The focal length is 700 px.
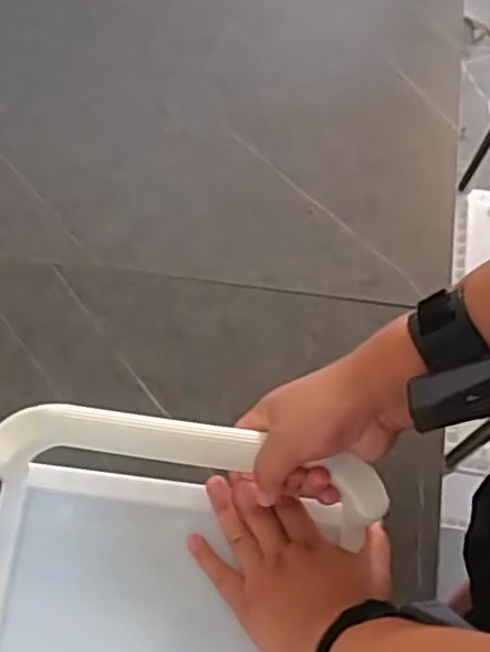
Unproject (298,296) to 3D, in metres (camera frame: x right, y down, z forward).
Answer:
(0.048, -0.023, 0.669)

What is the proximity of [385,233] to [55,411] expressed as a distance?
1.211 ft

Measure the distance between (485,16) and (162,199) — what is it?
133.7 cm

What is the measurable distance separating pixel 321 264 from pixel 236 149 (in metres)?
0.155

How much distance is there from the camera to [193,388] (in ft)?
2.053

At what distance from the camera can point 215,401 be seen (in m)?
0.624

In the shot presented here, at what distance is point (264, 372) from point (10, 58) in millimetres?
428

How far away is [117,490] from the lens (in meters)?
0.542

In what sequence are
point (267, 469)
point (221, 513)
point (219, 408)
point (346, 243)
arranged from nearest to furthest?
point (267, 469) < point (221, 513) < point (219, 408) < point (346, 243)

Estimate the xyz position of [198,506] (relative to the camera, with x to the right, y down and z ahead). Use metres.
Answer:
(-0.037, 0.146, 0.541)

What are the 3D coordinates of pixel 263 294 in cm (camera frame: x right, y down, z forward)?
(1.6, -2.6, 67.0)

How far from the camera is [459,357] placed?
0.432 meters

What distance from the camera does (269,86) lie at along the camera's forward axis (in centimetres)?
77.2

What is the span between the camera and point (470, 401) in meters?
0.402

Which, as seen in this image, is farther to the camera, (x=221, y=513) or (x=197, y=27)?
(x=197, y=27)

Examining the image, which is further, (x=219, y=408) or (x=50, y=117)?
(x=50, y=117)

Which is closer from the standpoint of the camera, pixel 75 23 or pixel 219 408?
pixel 219 408

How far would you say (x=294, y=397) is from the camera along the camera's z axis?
487 mm

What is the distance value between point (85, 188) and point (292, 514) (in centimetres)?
38.0

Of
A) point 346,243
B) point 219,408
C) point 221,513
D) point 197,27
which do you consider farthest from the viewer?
point 197,27

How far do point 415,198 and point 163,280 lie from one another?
258mm

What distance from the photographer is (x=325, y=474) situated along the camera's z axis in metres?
0.487

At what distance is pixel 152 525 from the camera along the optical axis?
0.542 meters
